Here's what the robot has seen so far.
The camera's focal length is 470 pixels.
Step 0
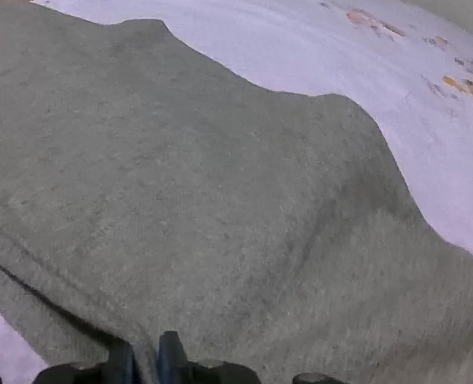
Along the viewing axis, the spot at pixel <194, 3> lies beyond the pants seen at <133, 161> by 29.8cm.
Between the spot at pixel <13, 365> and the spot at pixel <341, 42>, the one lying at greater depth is the spot at pixel <341, 42>.
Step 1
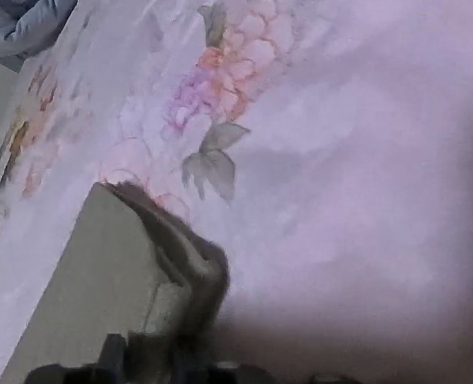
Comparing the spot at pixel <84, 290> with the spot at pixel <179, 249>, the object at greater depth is the spot at pixel <84, 290>.
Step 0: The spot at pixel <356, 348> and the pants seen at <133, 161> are 12.1cm apart.
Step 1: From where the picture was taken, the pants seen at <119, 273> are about 18.3cm away.
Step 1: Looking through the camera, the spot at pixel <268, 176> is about 17.2cm away.
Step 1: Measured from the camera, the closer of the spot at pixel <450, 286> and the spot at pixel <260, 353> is the spot at pixel <450, 286>.
